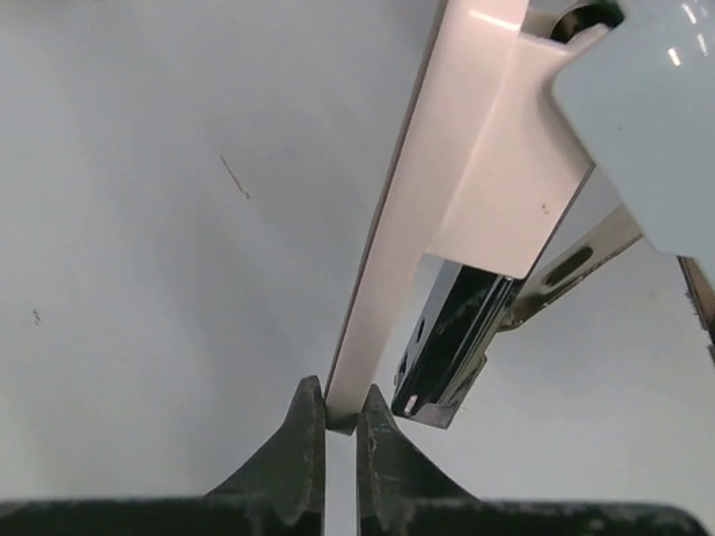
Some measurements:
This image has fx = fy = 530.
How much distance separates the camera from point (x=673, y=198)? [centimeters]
7.4 centimeters.
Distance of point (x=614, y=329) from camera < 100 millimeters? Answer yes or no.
No.
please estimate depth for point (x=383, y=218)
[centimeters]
8.1 centimeters.
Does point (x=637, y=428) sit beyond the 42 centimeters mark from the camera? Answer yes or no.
No.
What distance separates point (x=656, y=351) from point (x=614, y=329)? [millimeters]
16 millimeters.
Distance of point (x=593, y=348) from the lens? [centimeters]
19.8 centimeters.
